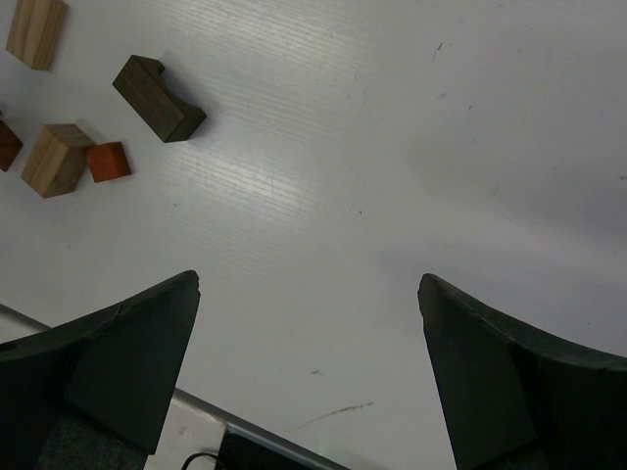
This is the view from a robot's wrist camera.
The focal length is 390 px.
Give me the range from the camera to the surface at (442, 308). Reply in plain English.
Relative to the camera, the surface at (442, 308) sits at a depth of 4.7 inches.
What is the distance between the camera and the surface at (399, 131)? Reply in plain English.
The surface at (399, 131) lies at roughly 10.7 inches from the camera.
what depth is the surface at (111, 301) at
Reply in plain English.
Relative to the camera, the surface at (111, 301) sits at a depth of 15.3 inches.
Determine whether the surface at (43, 401) is positioned at a distance of less than 6 inches from the camera.
Yes.
which is nearer, the surface at (582, 187) or the surface at (86, 366)
Reply in plain English.
Of the surface at (582, 187) and the surface at (86, 366), the camera is closer to the surface at (86, 366).
The surface at (478, 292): more than 8.1 inches from the lens or not?
Yes.
Determine the distance from the surface at (582, 187) to the surface at (399, 131). Reply in plain English.
Straight-line distance, the surface at (582, 187) to the surface at (399, 131): 5.0 inches.
